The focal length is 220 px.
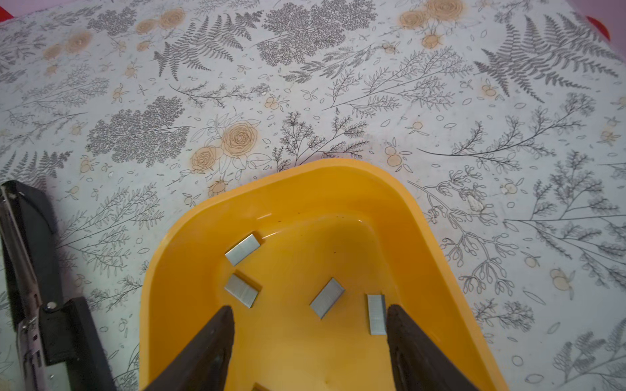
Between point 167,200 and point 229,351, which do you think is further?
point 167,200

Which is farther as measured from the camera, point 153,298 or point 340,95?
point 340,95

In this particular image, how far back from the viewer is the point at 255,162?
224 millimetres

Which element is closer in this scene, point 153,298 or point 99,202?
point 153,298

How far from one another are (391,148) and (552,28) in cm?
21.8

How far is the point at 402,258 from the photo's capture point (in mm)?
158

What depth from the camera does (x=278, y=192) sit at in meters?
0.155

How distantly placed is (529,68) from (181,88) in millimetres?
380

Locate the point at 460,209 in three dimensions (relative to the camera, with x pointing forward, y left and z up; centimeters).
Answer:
(18.6, -12.1, -1.0)

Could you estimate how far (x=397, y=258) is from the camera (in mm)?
165

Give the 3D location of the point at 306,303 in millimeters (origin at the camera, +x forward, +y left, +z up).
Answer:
(173, 5, -77)

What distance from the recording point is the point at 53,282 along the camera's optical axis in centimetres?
19.0

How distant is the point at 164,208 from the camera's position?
22.0cm

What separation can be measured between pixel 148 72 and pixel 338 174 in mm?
304

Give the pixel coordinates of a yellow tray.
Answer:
(306, 173)

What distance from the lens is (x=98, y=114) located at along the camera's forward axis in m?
0.273

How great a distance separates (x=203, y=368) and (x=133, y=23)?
45.3 centimetres

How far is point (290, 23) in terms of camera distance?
0.937 feet
